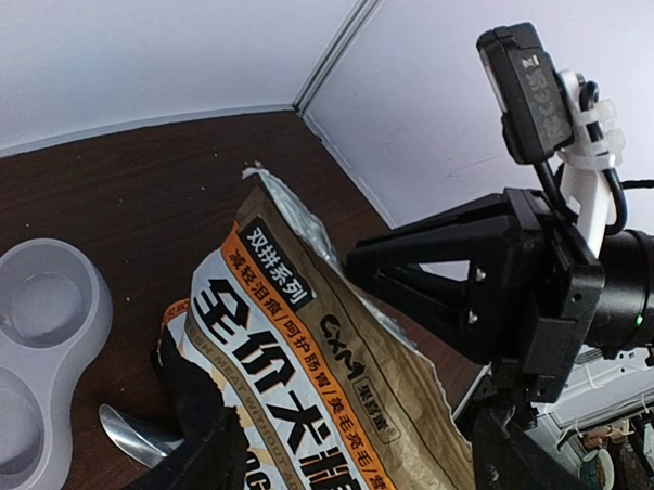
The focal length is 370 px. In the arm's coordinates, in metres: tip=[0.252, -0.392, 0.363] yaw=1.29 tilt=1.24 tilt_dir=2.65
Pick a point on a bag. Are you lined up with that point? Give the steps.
Bag: at (325, 360)
Spot straight below the gripper: (189, 476)
Offset right in the image: about 0.028 m
Offset up in the image: about 0.060 m
Image right, in the arm's axes = (cos(yaw), sin(yaw)) = (cos(1.29), sin(1.29)) = (0.277, 0.961)
Image up, in the arm's axes = (-sin(yaw), cos(yaw)) = (-0.961, 0.277)
Move = offset right * image right + offset up * image up = 0.028 * (0.277, 0.961) + 0.060 * (-0.961, 0.277) = (-0.050, 0.044) m
New position = tip + move = (0.252, -0.392) + (-0.050, 0.044) = (0.202, -0.348) m
Distance to move = sqrt((-0.050)^2 + 0.044^2) = 0.067 m
Lined up (within 0.02 m)? 0.067 >= 0.02, so no
